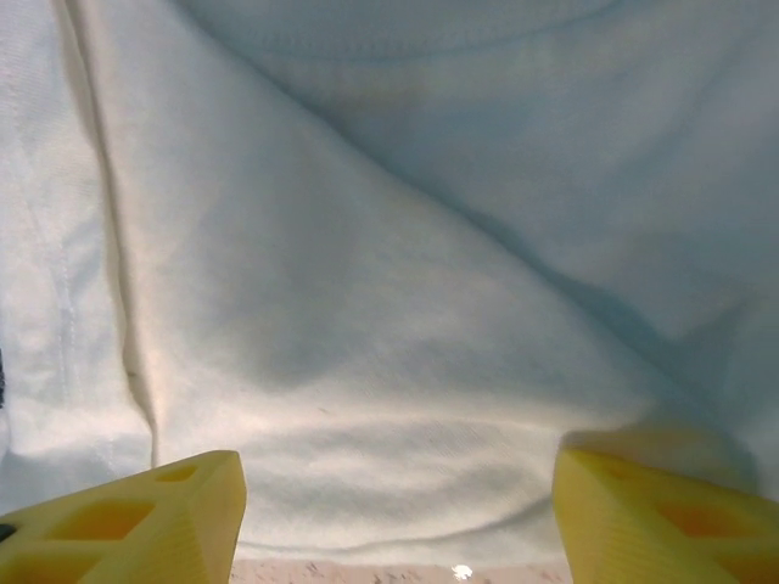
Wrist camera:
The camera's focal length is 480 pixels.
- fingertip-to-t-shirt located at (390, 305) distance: 3 cm
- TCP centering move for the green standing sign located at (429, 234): not visible
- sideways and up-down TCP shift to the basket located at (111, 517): not in frame
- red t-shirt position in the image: no red t-shirt in view
